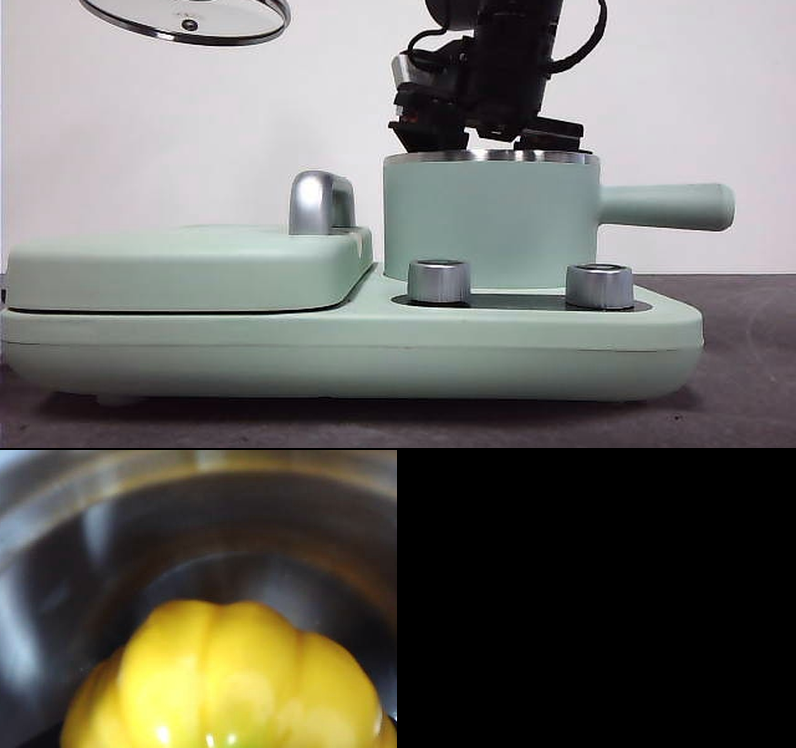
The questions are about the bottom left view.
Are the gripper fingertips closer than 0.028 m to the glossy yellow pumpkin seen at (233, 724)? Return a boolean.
False
